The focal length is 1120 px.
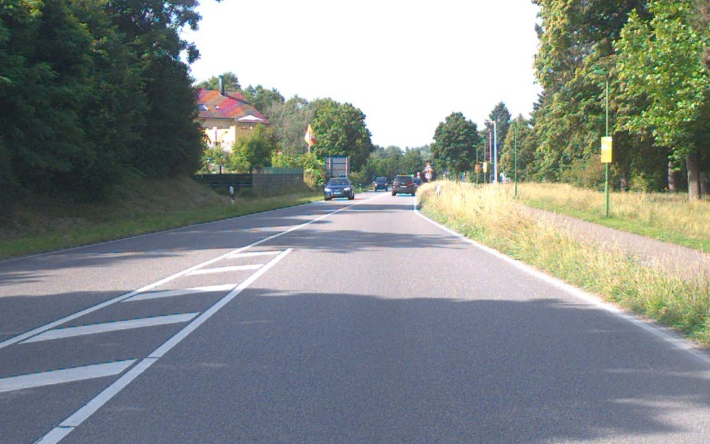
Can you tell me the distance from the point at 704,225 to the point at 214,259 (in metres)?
15.0

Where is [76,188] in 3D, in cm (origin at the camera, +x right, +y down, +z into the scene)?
(-927, -107, 3795)

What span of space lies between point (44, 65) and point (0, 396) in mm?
26264

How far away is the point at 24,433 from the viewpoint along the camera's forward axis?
6.87m

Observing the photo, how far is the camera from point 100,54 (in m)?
38.7

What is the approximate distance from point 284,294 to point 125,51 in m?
27.9

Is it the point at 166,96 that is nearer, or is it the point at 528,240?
the point at 528,240

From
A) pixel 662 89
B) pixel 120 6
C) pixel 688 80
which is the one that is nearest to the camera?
pixel 688 80

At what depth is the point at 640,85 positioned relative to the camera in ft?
133

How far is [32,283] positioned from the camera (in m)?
16.3

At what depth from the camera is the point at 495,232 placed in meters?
22.8

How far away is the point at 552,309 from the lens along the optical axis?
43.3 feet

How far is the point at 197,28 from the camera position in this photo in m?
47.3

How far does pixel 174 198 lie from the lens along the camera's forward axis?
4898 cm

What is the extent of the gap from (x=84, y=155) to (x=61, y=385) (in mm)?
28897

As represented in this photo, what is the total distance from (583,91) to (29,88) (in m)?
30.0

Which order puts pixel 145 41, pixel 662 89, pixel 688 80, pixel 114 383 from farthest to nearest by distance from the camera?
pixel 145 41 → pixel 662 89 → pixel 688 80 → pixel 114 383

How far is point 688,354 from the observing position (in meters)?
9.92

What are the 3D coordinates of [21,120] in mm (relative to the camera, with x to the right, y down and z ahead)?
(-9139, -2648, 31194)

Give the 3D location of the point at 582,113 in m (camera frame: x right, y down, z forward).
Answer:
(10.89, -4.90, 53.06)

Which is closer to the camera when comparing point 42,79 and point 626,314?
point 626,314

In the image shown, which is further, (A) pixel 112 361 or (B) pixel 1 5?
(B) pixel 1 5

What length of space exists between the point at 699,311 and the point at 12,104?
23850 millimetres
